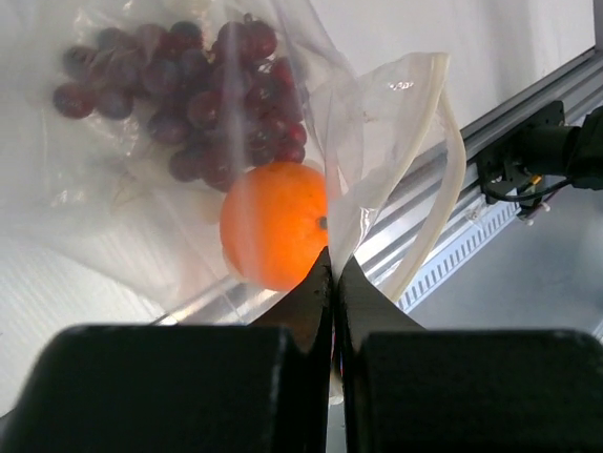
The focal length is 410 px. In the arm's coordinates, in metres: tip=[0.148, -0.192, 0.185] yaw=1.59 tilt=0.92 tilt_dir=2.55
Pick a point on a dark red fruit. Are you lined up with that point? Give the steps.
Dark red fruit: pixel (74, 100)
Spot straight below the gripper: (188, 197)
Gap right in the picture ≈ -0.063 m
Gap up in the picture ≈ 0.064 m
Picture right, in the arm's axes = (cos(yaw), sin(yaw)) = (cos(1.59), sin(1.59)) = (-0.019, 1.000)
Picture up, in the arm's axes = (-sin(yaw), cos(yaw)) = (-1.000, -0.019)
Move = gap right * picture right + gap up * picture up = -0.063 * (-0.019, 1.000) + 0.064 * (-1.000, -0.019) = (-0.063, -0.064) m
New position = tip + move = (0.148, -0.192) + (-0.063, -0.064) = (0.085, -0.256) m
Distance to move = sqrt((-0.063)^2 + (-0.064)^2) = 0.090 m
Lined up (within 0.02 m)? 0.090 >= 0.02, so no
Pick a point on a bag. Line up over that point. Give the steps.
Bag: pixel (190, 119)
Spot straight below the gripper: (188, 197)
Gap right in the picture ≈ 0.004 m
Gap up in the picture ≈ 0.054 m
Picture right, in the arm's axes = (cos(yaw), sin(yaw)) = (cos(1.59), sin(1.59)) = (-0.019, 1.000)
Picture up, in the arm's axes = (-sin(yaw), cos(yaw)) = (-1.000, -0.019)
Move = gap right * picture right + gap up * picture up = 0.004 * (-0.019, 1.000) + 0.054 * (-1.000, -0.019) = (-0.054, 0.003) m
New position = tip + move = (0.148, -0.192) + (-0.054, 0.003) = (0.094, -0.189) m
Distance to move = sqrt((-0.054)^2 + 0.003^2) = 0.054 m
Already lined up (within 0.02 m)? 0.054 >= 0.02, so no
